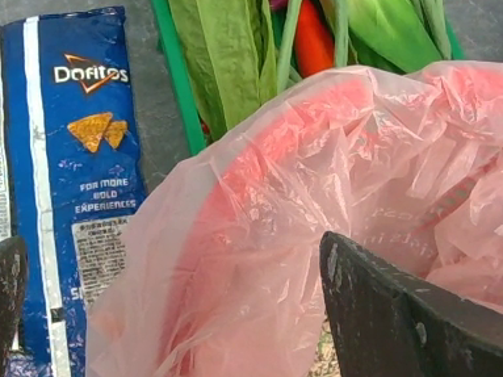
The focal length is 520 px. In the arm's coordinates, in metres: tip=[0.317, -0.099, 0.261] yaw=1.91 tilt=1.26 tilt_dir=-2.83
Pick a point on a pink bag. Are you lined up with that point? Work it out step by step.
Pink bag: at (451, 168)
Going straight down, the gripper lands at: (165, 271)
Gap right in the picture ≈ 0.140 m
Gap up in the picture ≈ 0.061 m
Picture right, in the arm's axes = (cos(yaw), sin(yaw)) = (cos(1.91), sin(1.91)) = (-0.333, 0.943)
Picture up, in the arm's axes = (-sin(yaw), cos(yaw)) = (-0.943, -0.333)
Move = gap right × picture right + gap up × picture up = 0.140 × (-0.333, 0.943) + 0.061 × (-0.943, -0.333) = (-0.104, 0.112) m
Goal = tip + move = (0.317, -0.099) + (-0.104, 0.112) = (0.213, 0.013) m
Distance to move = √((-0.104)² + 0.112²) = 0.153 m
Lined up (within 0.02 m)? 0.153 ≥ 0.02, so no
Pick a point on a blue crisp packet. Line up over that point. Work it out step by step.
Blue crisp packet: at (28, 143)
Going straight down, the gripper lands at: (165, 271)
Gap right in the picture ≈ -0.089 m
Gap up in the picture ≈ 0.134 m
Picture right, in the arm's axes = (cos(yaw), sin(yaw)) = (cos(1.91), sin(1.91)) = (-0.333, 0.943)
Picture up, in the arm's axes = (-sin(yaw), cos(yaw)) = (-0.943, -0.333)
Move = gap right × picture right + gap up × picture up = -0.089 × (-0.333, 0.943) + 0.134 × (-0.943, -0.333) = (-0.097, -0.129) m
Goal = tip + move = (0.317, -0.099) + (-0.097, -0.129) = (0.220, -0.228) m
Distance to move = √((-0.097)² + (-0.129)²) = 0.161 m
Already lined up (within 0.02 m)? 0.161 ≥ 0.02, so no
